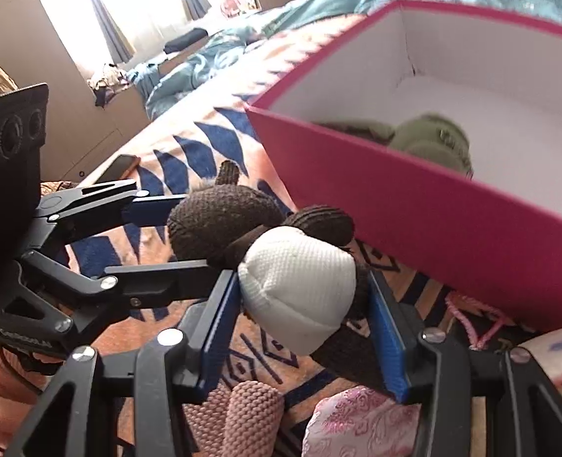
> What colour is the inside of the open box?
White
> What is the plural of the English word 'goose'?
Geese
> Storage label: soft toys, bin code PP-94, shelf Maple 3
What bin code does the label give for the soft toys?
PP-94
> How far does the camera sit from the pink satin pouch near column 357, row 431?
approx. 4.5in
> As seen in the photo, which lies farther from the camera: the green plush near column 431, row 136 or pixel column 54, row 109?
pixel column 54, row 109
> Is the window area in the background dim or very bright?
Very bright, washed out
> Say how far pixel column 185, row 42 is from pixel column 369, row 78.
approx. 84.9in
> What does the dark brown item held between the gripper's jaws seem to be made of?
It seems to be made of soft knitted or woven fabric.
